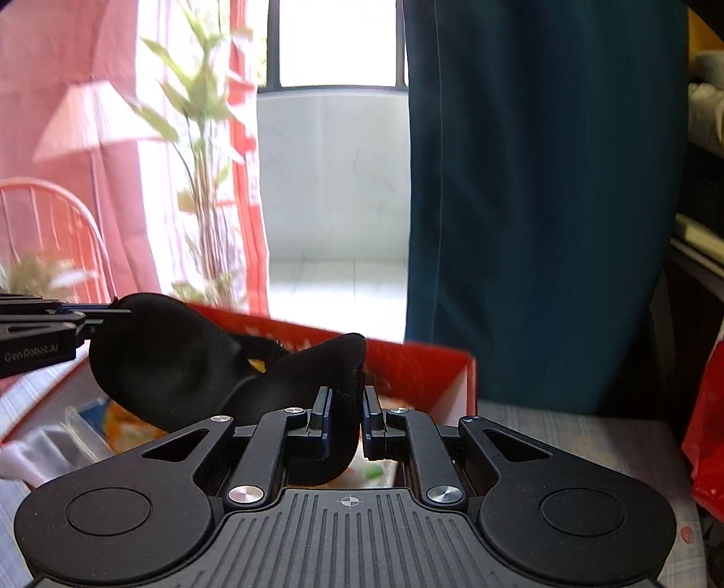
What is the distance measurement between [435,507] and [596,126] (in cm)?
30.9

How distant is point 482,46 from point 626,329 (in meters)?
0.31

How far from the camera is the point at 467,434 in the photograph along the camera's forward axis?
8.0cm

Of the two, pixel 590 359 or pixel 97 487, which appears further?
pixel 590 359

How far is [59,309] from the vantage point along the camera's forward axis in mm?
153

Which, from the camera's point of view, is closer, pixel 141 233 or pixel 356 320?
pixel 141 233

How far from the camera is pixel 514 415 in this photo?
36.1 centimetres

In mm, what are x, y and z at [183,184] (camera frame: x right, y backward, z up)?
(-359, -645, 291)

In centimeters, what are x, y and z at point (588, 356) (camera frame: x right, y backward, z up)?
(27.1, -30.6, -4.4)

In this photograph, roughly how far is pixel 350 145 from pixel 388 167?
0.789ft

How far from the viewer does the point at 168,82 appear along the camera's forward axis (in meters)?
0.50

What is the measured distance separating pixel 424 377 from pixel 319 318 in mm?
1269

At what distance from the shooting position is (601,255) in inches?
9.74

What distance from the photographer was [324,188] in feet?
6.02

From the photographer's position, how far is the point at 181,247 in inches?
27.35

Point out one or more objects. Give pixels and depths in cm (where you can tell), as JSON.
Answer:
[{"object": "red bag", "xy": [705, 430]}, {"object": "red box", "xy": [420, 371], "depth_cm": 25.7}]

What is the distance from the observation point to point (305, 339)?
0.28m

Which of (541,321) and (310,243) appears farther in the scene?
(310,243)
